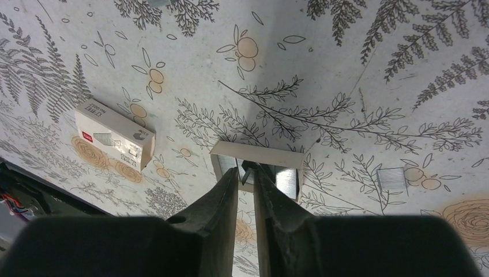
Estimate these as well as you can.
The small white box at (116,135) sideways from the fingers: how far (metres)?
0.088 m to the left
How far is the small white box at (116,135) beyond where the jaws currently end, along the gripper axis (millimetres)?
~30 mm
